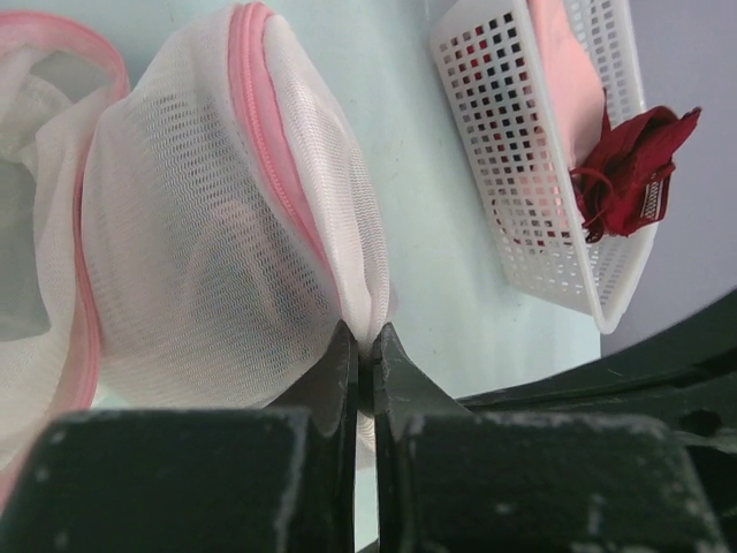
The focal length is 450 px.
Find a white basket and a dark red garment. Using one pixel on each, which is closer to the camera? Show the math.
White basket: pixel (485, 46), depth ~ 34.5 cm
Dark red garment: pixel (623, 179), depth ~ 41.5 cm
Compare the depths: 34.5 < 41.5
Answer: white basket
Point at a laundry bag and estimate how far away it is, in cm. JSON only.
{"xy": [234, 233], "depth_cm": 14.3}
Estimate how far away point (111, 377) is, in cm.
17.6
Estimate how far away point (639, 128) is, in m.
0.414
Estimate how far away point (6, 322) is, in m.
0.176
